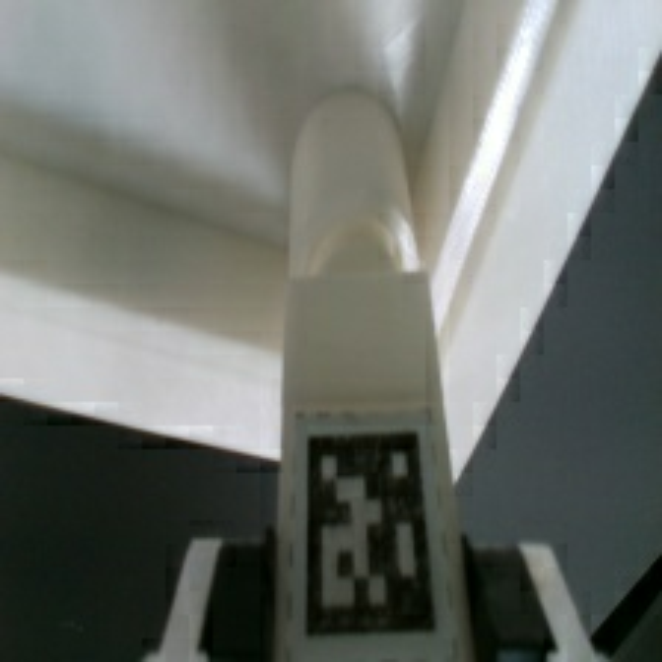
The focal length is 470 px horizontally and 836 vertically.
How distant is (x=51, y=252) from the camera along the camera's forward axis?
0.396 ft

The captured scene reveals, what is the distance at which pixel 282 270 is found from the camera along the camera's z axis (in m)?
0.142

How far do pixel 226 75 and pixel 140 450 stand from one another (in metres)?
0.103

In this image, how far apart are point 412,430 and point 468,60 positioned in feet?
0.205

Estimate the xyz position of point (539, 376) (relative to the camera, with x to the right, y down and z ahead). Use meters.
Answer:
(0.078, 0.011, 0.180)

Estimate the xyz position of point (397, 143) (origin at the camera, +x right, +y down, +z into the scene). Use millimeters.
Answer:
(17, -28, 127)

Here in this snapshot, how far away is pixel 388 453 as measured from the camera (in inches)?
3.04

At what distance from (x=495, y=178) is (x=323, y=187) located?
40mm

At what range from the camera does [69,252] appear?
0.401 ft

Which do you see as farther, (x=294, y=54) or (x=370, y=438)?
(x=294, y=54)

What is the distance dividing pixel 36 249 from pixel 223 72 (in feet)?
0.177

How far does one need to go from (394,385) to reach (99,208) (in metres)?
0.094

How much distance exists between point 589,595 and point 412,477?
0.230 metres

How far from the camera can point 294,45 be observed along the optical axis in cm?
12.2

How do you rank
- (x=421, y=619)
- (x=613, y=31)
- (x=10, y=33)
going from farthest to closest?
1. (x=10, y=33)
2. (x=613, y=31)
3. (x=421, y=619)

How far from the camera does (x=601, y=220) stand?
15.1 cm

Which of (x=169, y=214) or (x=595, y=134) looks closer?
(x=595, y=134)

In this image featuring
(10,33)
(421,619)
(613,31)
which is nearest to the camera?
(421,619)

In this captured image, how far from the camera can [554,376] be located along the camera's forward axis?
0.180 m

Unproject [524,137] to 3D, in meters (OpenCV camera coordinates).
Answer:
(0.042, -0.024, 0.104)

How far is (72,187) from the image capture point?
0.130 metres

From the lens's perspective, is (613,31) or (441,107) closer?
(613,31)

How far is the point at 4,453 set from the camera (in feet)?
0.604
